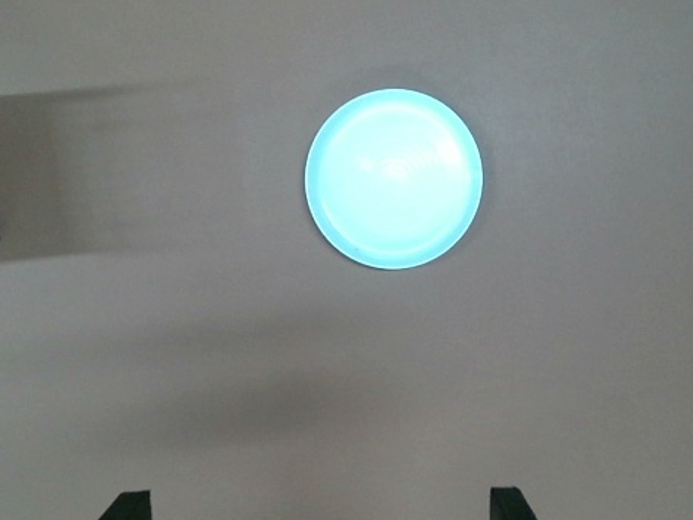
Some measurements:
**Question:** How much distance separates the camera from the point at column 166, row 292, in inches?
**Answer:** 25.0

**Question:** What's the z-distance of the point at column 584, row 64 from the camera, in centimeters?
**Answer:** 59.8

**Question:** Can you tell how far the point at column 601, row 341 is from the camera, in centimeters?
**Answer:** 62.3

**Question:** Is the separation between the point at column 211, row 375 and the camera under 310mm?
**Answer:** nope

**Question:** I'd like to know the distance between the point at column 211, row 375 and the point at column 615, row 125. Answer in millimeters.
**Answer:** 515

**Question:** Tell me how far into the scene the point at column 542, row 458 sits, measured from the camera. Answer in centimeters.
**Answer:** 63.7

